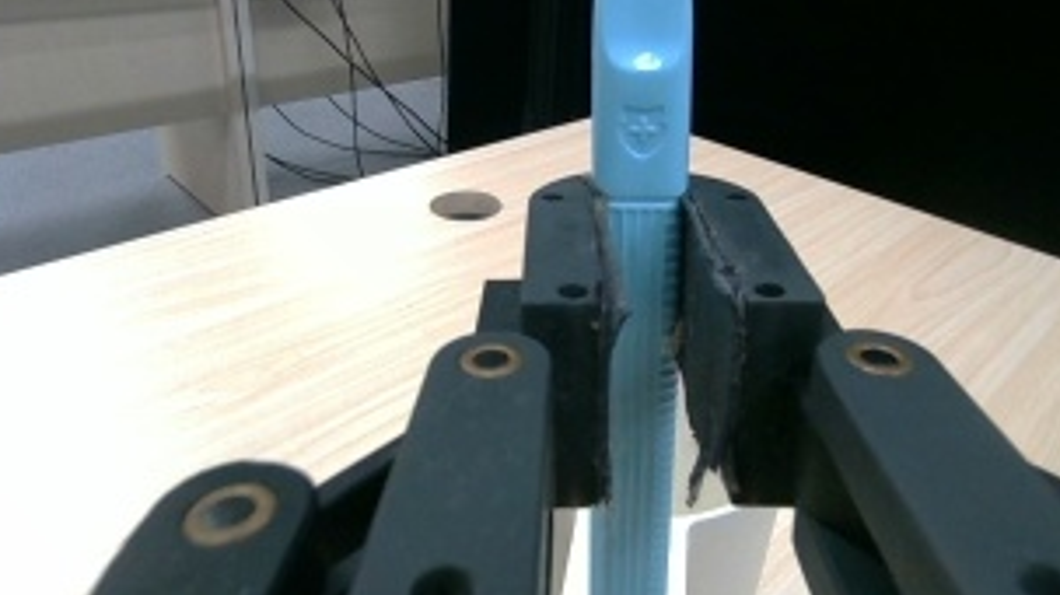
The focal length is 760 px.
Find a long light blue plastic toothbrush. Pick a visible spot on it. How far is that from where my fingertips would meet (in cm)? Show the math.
Where the fingertips would meet: pixel (642, 236), depth ≈ 11.4 cm
Long light blue plastic toothbrush: pixel (641, 1), depth ≈ 9.4 cm
Forward = object depth - fingertip depth = 9.4 - 11.4 = -2.0 cm
Right of the fingertips ≈ -0.2 cm
Down from the fingertips ≈ -3.0 cm
Straight-line distance = √(forward² + right² + down²) = √((-2.0)² + (-0.2)² + (-3.0)²) = 3.6 cm
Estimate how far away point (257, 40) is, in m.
1.461
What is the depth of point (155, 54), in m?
1.344
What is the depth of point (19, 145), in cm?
125.3
